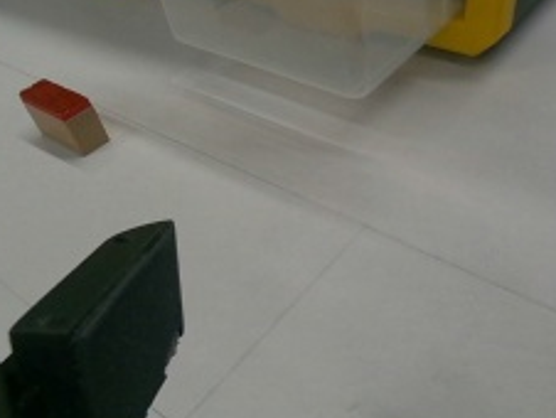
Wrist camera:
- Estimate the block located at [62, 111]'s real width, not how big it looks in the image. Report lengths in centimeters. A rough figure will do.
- 4cm
